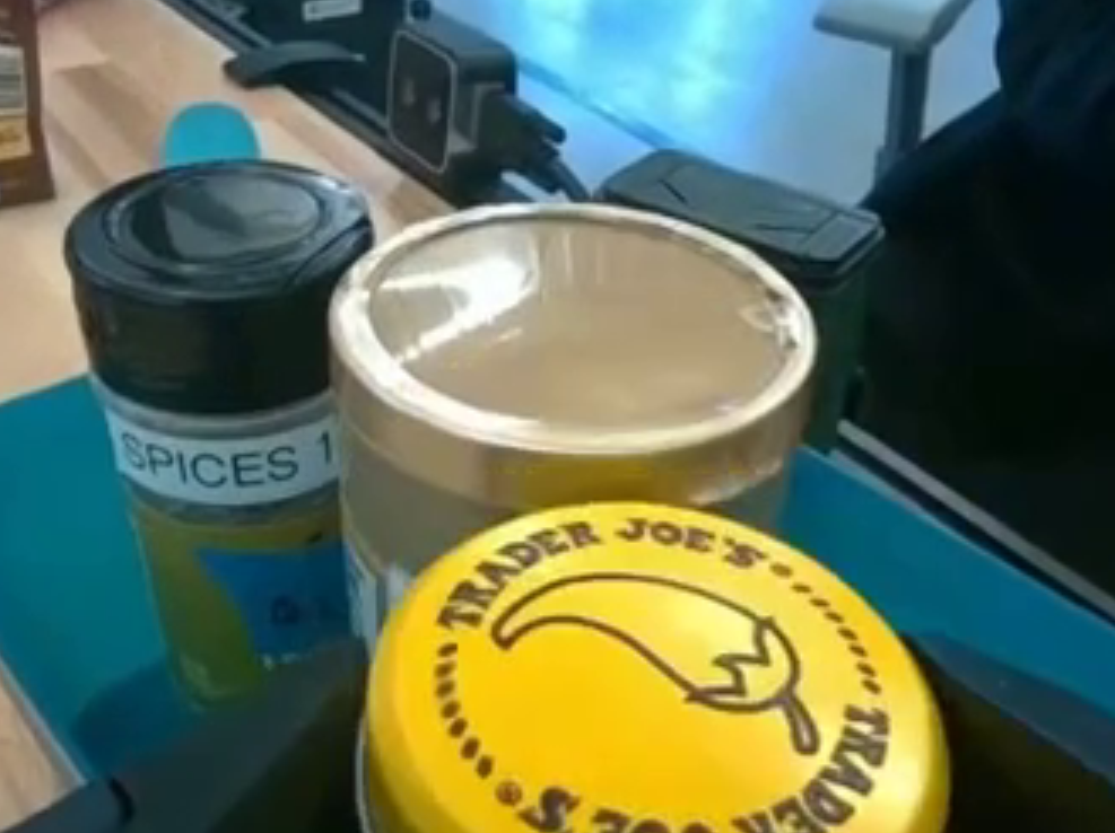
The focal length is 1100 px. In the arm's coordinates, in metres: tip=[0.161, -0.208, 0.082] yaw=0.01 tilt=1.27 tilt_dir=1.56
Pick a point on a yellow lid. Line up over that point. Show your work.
Yellow lid: at (649, 763)
Spot straight below the gripper: (647, 689)
Gap right in the picture: about -0.004 m
Gap up in the picture: about -0.024 m
Picture right, in the arm's axes = (cos(yaw), sin(yaw)) = (cos(0.01), sin(0.01)) = (1.000, 0.010)
Picture up, in the arm's axes = (-sin(yaw), cos(yaw)) = (-0.010, 1.000)
Move = gap right * picture right + gap up * picture up = -0.004 * (1.000, 0.010) + (-0.024) * (-0.010, 1.000) = (-0.004, -0.024) m
Target = tip + move = (0.161, -0.208) + (-0.004, -0.024) = (0.157, -0.232) m
Distance to move = sqrt((-0.004)^2 + (-0.024)^2) = 0.024 m
Lined up already (within 0.02 m)? 0.024 >= 0.02, so no
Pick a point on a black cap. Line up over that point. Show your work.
Black cap: at (218, 387)
Spot straight below the gripper: (647, 689)
Gap right in the picture: about -0.055 m
Gap up in the picture: about 0.057 m
Picture right, in the arm's axes = (cos(yaw), sin(yaw)) = (cos(0.01), sin(0.01)) = (1.000, 0.010)
Picture up, in the arm's axes = (-sin(yaw), cos(yaw)) = (-0.010, 1.000)
Move = gap right * picture right + gap up * picture up = -0.055 * (1.000, 0.010) + 0.057 * (-0.010, 1.000) = (-0.056, 0.056) m
Target = tip + move = (0.161, -0.208) + (-0.056, 0.056) = (0.105, -0.152) m
Distance to move = sqrt((-0.056)^2 + 0.056^2) = 0.079 m
Lined up already (within 0.02 m)? 0.079 >= 0.02, so no
